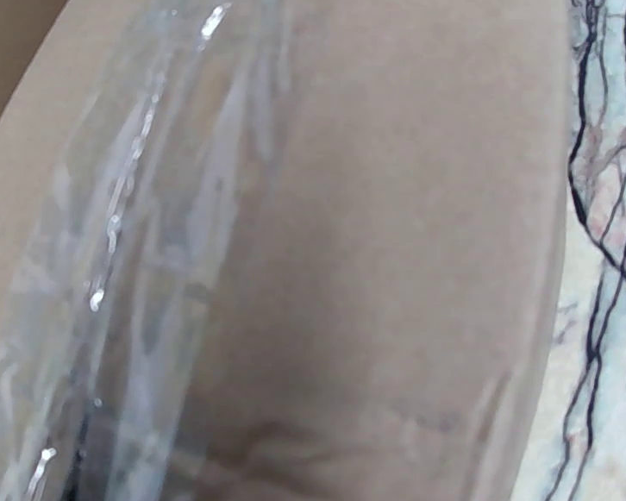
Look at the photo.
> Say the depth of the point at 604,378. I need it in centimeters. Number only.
20.2
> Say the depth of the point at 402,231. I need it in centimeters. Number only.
8.0
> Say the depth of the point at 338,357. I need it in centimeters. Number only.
7.6
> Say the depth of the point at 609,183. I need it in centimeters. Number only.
23.1
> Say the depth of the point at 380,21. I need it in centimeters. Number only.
9.4
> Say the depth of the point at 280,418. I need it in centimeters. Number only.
7.6
